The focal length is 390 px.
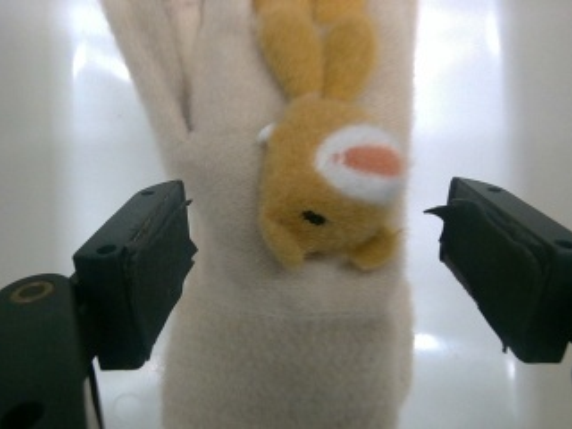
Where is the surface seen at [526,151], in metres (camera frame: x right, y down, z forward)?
(0.105, -0.028, 0.166)

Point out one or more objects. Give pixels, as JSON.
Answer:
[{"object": "cream glove", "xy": [288, 342]}]

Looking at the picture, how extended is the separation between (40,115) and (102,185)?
0.112ft

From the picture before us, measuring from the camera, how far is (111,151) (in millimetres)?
149

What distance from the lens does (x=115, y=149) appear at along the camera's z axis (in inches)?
5.88

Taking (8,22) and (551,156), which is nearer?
(8,22)

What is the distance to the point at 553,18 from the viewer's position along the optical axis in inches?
6.68

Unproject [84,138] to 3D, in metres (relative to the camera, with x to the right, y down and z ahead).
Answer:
(-0.077, -0.029, 0.148)

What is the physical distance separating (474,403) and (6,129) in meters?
0.21

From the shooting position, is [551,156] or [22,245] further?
[551,156]

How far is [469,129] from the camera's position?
0.539 ft

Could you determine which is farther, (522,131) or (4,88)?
(522,131)

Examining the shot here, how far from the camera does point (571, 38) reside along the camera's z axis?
0.17 m

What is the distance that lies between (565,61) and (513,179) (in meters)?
0.06

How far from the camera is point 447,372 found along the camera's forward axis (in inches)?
6.36

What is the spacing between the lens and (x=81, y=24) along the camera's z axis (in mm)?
147

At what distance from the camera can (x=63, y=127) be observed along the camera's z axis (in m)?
0.15

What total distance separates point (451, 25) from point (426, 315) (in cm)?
12.4
